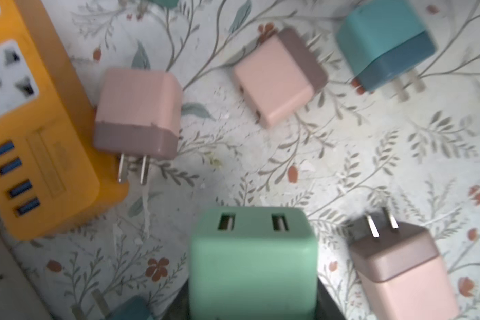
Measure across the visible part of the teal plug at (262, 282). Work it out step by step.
Actual size ≈ 3.9 cm
Edges: (188, 283), (317, 282)
Size in pixels = √((317 - 188)² + (283 - 282)²) = 129 px
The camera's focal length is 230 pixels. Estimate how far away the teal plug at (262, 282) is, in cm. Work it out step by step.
Depth = focal length × actual size / size in pixels = 230 × 3.9 / 129 = 7.0 cm
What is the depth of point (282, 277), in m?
0.068
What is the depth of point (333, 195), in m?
0.153
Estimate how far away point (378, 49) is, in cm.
13.7
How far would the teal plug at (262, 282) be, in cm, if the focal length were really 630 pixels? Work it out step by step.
Depth = focal length × actual size / size in pixels = 630 × 3.9 / 129 = 19.0 cm
